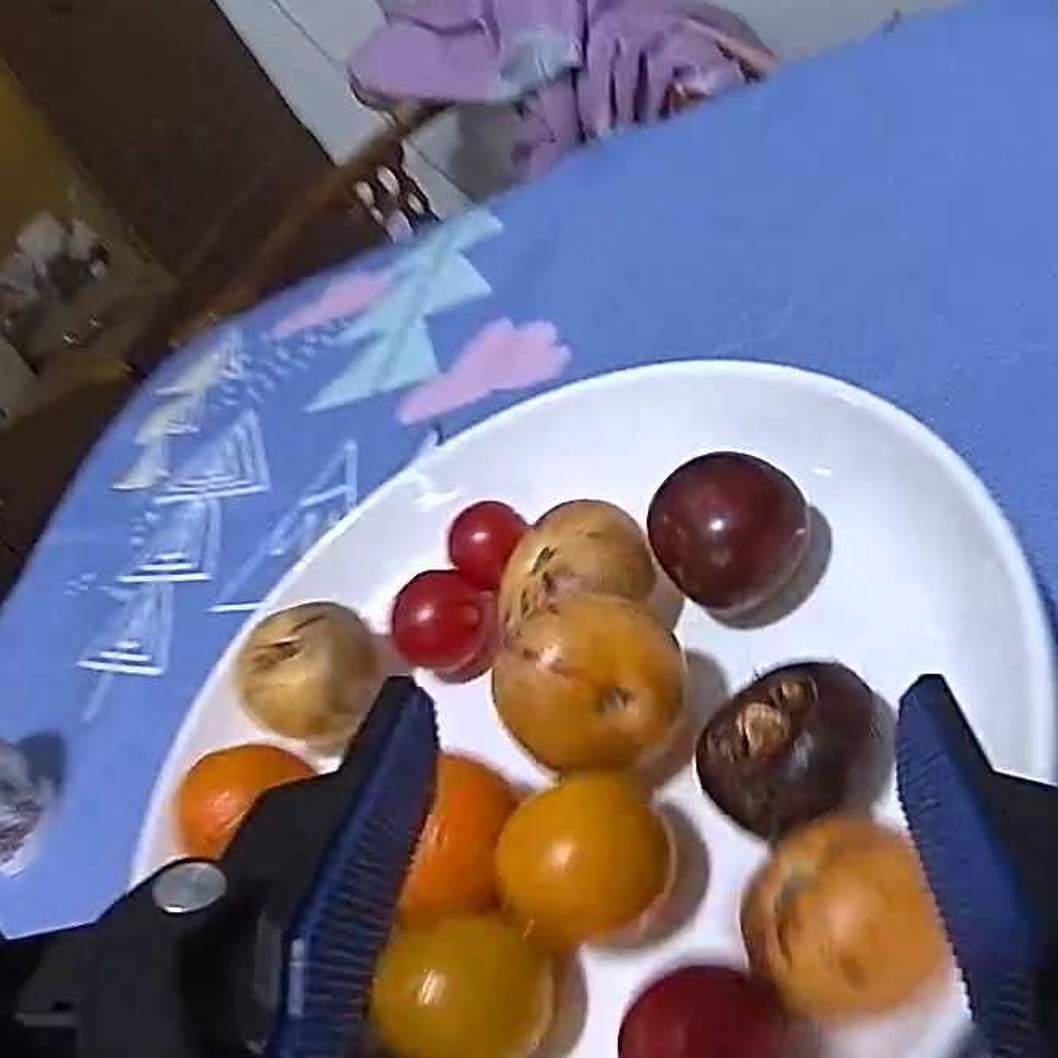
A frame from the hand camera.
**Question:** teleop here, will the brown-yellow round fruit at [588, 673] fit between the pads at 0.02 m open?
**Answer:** no

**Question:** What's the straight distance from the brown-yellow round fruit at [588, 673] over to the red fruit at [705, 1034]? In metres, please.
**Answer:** 0.085

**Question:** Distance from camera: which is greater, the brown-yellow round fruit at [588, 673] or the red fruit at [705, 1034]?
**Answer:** brown-yellow round fruit

